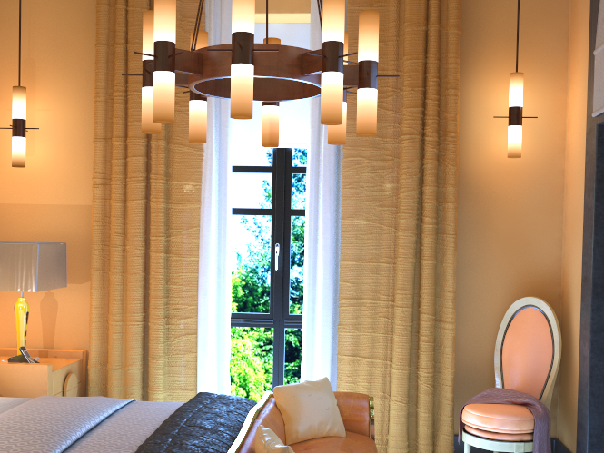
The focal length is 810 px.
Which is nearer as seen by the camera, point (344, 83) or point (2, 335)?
point (344, 83)

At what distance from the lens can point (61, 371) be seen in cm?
507

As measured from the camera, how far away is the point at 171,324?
17.6 feet

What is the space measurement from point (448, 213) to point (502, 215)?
0.42 metres

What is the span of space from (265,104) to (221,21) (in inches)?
64.0

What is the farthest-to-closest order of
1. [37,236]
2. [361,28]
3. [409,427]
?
[37,236]
[409,427]
[361,28]

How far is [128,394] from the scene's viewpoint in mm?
5294

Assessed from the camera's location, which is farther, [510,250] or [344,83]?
[510,250]

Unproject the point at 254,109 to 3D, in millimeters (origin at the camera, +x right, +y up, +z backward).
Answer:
(-333, 823, -5712)

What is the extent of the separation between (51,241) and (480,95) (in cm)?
308

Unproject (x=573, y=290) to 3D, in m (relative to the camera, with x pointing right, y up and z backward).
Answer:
(1.70, -0.40, -5.04)

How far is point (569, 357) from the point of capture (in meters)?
5.09

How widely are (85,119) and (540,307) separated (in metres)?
3.29

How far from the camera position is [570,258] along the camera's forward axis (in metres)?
5.13

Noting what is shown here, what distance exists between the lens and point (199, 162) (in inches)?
211

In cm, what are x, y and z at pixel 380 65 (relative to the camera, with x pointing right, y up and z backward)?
(51, 104, -528)

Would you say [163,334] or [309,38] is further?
[309,38]

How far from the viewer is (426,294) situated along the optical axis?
5162mm

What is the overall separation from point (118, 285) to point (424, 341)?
2043 millimetres

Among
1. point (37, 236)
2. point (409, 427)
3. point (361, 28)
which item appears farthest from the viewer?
point (37, 236)

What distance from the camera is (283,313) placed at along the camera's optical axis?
570 cm

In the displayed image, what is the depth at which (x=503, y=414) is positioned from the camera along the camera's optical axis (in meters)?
4.66

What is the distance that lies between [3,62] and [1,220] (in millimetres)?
1094
